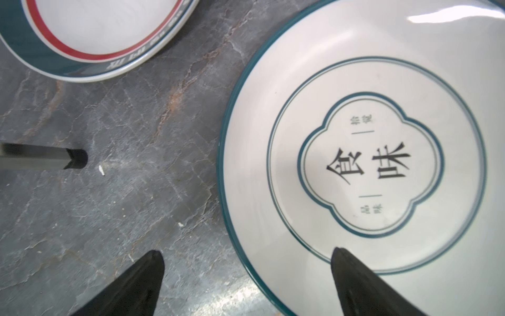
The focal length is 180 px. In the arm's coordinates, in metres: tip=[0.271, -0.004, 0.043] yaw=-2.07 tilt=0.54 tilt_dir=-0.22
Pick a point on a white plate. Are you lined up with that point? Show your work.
White plate: pixel (365, 111)
Going straight down, the gripper lands at: (251, 235)
Error right in the picture ≈ 0.077 m
Error up in the picture ≈ 0.080 m
Picture right, in the arm's axes = (cos(yaw), sin(yaw)) = (cos(-2.07), sin(-2.07)) = (-0.479, -0.878)
Picture up, in the arm's axes = (-sin(yaw), cos(yaw)) = (0.878, -0.479)
Move = error right × picture right + error up × picture up = 0.077 × (-0.479, -0.878) + 0.080 × (0.878, -0.479) = (0.033, -0.106) m
New position = tip + move = (0.271, -0.004) + (0.033, -0.106) = (0.304, -0.110) m
Distance to move = √(0.033² + (-0.106)²) = 0.111 m
Lined up (within 0.02 m)? 0.111 ≥ 0.02, so no
